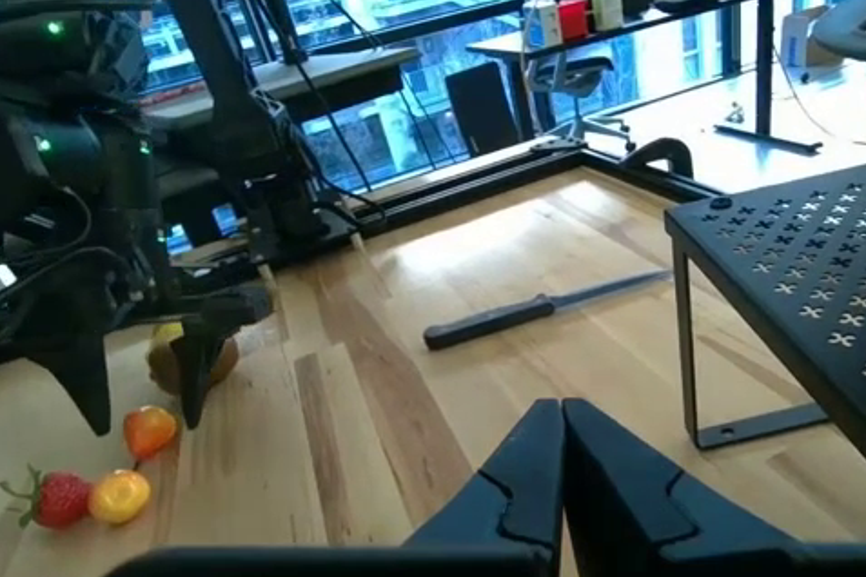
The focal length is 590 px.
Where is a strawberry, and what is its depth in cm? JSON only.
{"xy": [59, 496], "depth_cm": 36.1}
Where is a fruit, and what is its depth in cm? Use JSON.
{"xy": [120, 496], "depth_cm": 35.3}
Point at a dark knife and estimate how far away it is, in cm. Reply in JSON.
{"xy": [503, 318], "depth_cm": 46.9}
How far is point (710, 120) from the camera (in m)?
3.527
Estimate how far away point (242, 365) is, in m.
0.502
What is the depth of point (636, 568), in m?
0.063
